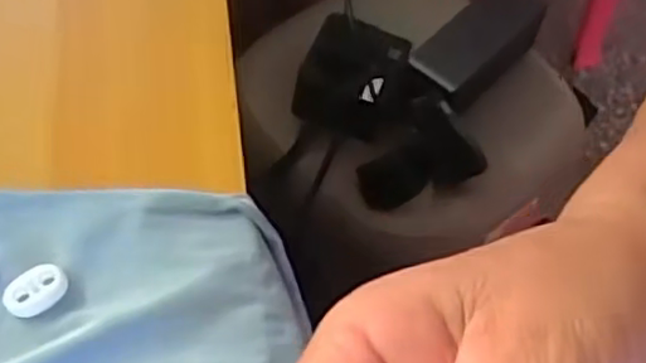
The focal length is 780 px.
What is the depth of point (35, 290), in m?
0.274
